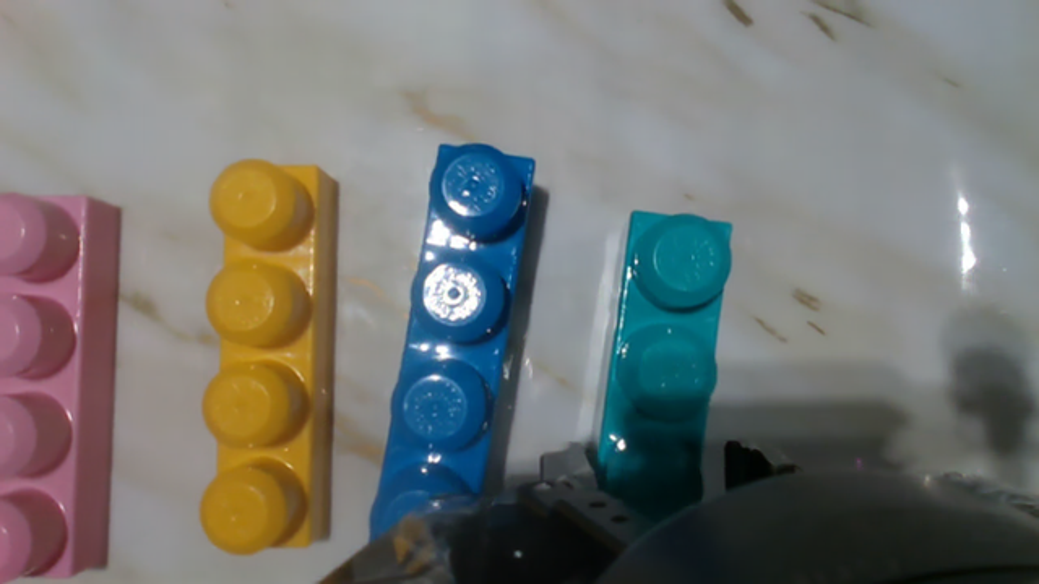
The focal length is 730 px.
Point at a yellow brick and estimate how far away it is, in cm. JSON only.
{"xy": [271, 201], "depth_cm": 22.7}
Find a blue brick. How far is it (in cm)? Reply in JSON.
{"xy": [481, 180], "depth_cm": 20.8}
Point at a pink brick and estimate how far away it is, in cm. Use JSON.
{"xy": [59, 229], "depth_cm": 23.7}
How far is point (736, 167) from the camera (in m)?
0.264
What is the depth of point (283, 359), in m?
0.240
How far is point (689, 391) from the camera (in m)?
0.202
